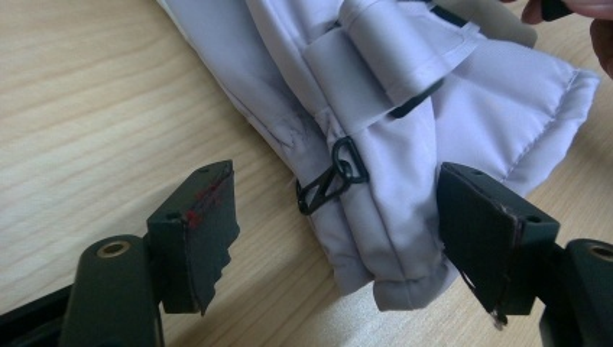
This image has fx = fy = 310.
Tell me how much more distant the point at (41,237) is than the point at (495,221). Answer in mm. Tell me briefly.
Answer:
Around 22 millimeters, I think.
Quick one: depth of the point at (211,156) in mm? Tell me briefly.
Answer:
Roughly 118 millimeters from the viewpoint.
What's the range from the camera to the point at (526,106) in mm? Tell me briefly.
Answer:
Maybe 121 millimeters.
